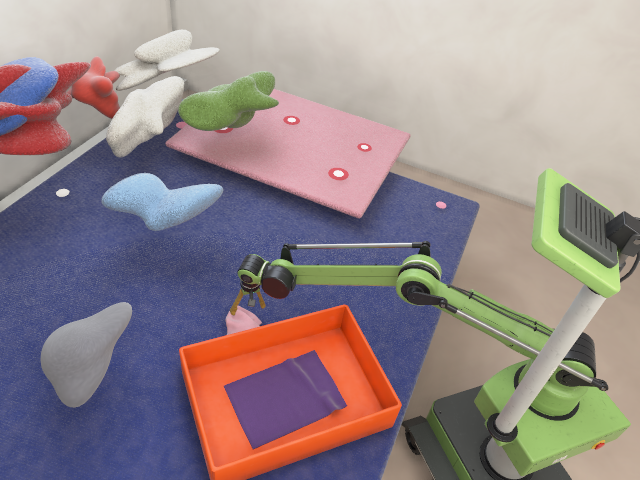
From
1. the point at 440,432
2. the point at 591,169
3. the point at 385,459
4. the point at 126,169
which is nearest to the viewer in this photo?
the point at 385,459

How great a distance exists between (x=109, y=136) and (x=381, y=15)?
5.550ft

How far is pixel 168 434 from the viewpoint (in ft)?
5.676

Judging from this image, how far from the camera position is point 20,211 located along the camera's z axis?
236.5 centimetres

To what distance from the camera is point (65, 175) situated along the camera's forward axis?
8.414 ft

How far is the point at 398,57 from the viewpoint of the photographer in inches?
126.57

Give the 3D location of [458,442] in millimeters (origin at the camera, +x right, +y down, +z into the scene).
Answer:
(513, 750, 2011)

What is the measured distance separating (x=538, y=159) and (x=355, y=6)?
1406 millimetres

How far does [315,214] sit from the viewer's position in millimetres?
2557

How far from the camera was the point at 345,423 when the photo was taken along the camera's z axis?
1671 mm

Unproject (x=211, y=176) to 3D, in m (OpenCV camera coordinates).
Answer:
(-0.535, -0.313, 2.675)

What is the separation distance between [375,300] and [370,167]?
0.770m

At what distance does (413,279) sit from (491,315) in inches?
9.73

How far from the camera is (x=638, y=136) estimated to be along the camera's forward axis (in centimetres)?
293.3

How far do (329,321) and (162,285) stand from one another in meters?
0.685

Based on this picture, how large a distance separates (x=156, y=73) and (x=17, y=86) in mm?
794

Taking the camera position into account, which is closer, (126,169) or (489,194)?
(126,169)

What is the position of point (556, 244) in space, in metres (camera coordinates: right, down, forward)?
(0.438, 0.008, 1.007)

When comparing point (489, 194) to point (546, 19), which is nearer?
point (546, 19)

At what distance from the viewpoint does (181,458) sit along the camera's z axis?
66.16 inches

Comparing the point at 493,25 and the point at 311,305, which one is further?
the point at 493,25

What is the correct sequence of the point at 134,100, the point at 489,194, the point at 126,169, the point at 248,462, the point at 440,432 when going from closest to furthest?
the point at 248,462
the point at 440,432
the point at 134,100
the point at 126,169
the point at 489,194

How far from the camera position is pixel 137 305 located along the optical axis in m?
2.075
